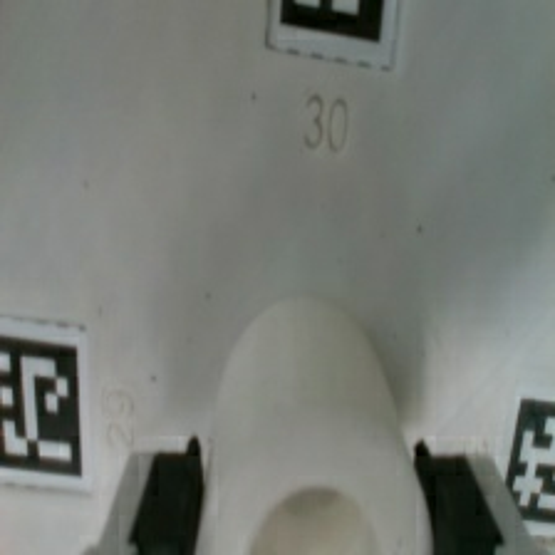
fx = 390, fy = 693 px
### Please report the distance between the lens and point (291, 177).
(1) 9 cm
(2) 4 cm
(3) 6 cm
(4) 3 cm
(1) 9 cm

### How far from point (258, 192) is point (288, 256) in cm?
1 cm

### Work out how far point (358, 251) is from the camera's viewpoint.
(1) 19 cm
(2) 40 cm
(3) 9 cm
(3) 9 cm

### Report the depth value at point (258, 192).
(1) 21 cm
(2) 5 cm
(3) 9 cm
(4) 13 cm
(3) 9 cm

